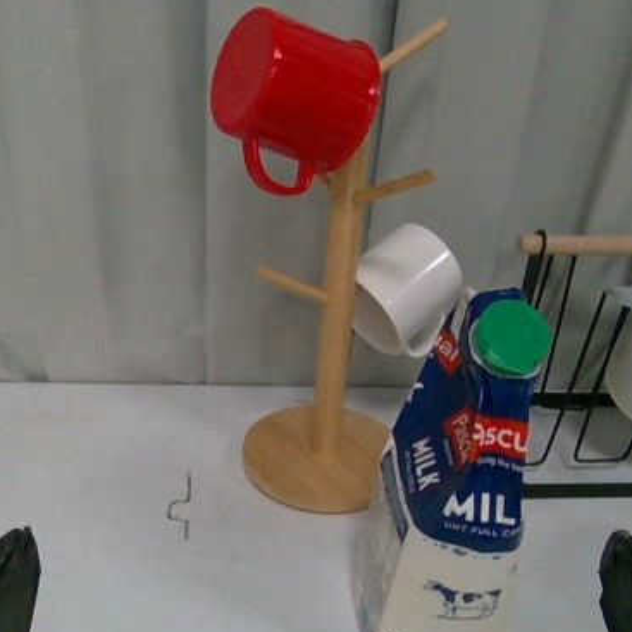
**Question:** As the frame is displayed, does the red mug sit down or up from the milk carton at column 438, row 557?
**Answer:** up

**Question:** Quick one: in the image, is the red mug right of the milk carton at column 438, row 557 or left of it?
**Answer:** left

**Question:** Reply with right or left: which side of the red mug is the cup on in the image?
**Answer:** right

**Question:** Tell me if the red mug is up or down from the cup in this photo.
**Answer:** up

**Question:** For the cup to reach the milk carton at column 438, row 557, which depth direction relative to the camera is needed: farther or closer?
**Answer:** closer

**Question:** From this view, does the red mug appear wider than 160 millimetres? Answer yes or no.
**Answer:** No.

